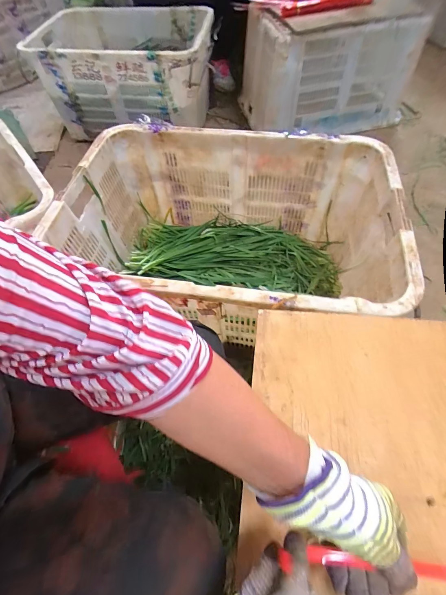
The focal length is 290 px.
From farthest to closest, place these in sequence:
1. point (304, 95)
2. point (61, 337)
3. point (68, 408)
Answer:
point (304, 95) > point (68, 408) > point (61, 337)

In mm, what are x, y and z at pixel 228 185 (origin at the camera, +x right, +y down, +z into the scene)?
(15, -304, 781)

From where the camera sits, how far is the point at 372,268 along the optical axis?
0.577 metres

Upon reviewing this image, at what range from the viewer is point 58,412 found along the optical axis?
1.045 ft

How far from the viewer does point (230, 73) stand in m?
1.328

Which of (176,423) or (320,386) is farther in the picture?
(320,386)

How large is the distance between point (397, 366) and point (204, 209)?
68.0cm

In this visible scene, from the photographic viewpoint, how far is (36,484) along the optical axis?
0.303 metres

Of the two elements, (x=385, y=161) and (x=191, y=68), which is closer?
(x=385, y=161)

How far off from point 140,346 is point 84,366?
3.5cm

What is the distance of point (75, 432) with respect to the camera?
359 mm

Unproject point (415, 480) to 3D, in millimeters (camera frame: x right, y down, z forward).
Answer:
(206, 196, 307)

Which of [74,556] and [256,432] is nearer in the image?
[256,432]

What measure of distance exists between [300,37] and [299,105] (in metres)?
0.245

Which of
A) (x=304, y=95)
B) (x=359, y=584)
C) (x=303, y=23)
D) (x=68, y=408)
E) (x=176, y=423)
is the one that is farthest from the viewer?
(x=304, y=95)

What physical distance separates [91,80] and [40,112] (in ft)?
1.575

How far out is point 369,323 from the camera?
39.6 centimetres

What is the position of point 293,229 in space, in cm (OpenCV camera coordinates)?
(21.0, -20.4, 85.7)

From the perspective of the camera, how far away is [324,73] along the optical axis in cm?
96.9

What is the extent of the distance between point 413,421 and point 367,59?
3.859ft

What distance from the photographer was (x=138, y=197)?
0.870 m

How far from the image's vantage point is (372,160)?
0.623 metres

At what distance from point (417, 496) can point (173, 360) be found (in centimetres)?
30.8
